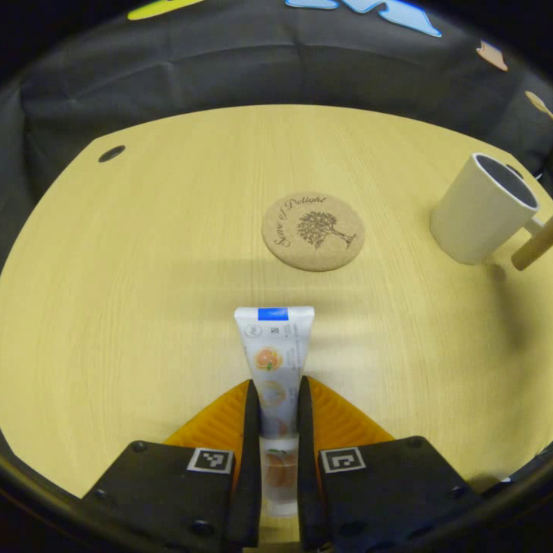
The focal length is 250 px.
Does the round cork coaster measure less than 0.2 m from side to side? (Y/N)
Y
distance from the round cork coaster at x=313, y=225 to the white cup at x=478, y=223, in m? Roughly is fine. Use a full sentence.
In the real scene, the round cork coaster at x=313, y=225 and the white cup at x=478, y=223 are separated by 0.16 m, point to point.
